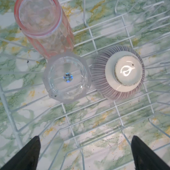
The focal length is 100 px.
Is the pink tumbler seen at 42,21 less than 300 millimetres from the gripper's fingertips? Reply YES or NO. YES
Give the lateral move that would center the gripper on the purple-striped bowl seen at 118,71. Right 58 millimetres
Is the gripper going to be short of the purple-striped bowl seen at 118,71 even after moving 70 millimetres in the direction it points? Reply YES or NO. YES
Up or down, in the image from the gripper's camera, to point the fingers at the purple-striped bowl seen at 118,71? Up
